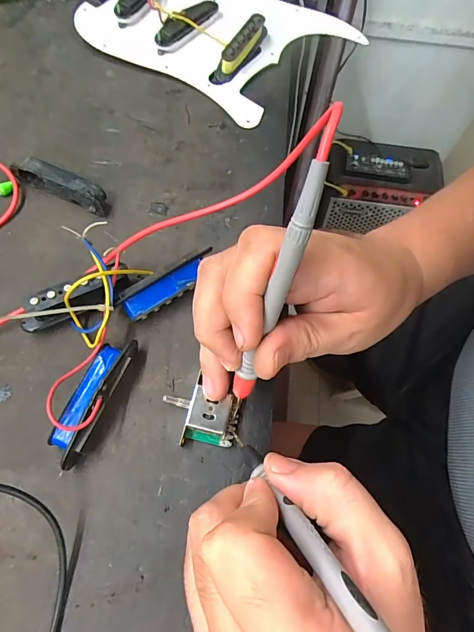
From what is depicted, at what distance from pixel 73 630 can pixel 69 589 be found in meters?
0.018

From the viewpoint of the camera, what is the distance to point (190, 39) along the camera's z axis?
361mm

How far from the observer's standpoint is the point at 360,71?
0.887m

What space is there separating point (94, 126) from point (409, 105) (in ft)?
3.034

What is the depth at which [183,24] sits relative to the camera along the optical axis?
35.9 cm

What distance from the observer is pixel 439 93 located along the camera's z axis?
946 mm

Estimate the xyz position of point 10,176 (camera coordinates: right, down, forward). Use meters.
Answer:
(-0.172, -0.105, 0.288)

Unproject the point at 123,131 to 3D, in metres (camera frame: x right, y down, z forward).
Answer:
(-0.097, -0.156, 0.326)

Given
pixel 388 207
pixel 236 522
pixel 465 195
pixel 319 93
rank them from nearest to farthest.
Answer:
pixel 236 522 < pixel 465 195 < pixel 319 93 < pixel 388 207

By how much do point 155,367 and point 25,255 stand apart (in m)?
0.128

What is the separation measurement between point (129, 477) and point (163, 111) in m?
0.300

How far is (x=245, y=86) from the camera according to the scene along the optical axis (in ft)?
1.172

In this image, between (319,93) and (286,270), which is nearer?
(286,270)

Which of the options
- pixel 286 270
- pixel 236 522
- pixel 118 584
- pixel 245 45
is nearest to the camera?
pixel 236 522

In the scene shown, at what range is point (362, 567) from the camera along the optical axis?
0.486 ft

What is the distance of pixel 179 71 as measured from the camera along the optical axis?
0.350 metres

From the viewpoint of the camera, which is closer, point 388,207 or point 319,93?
point 319,93

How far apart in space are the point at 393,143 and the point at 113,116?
3.103 feet

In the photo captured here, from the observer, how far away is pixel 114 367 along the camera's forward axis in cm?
22.2

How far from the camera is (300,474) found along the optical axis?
0.560ft

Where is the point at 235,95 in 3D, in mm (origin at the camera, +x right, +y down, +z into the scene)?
(-2, -199, 350)

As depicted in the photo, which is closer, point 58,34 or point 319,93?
point 58,34

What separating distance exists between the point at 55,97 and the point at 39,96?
0.047 ft
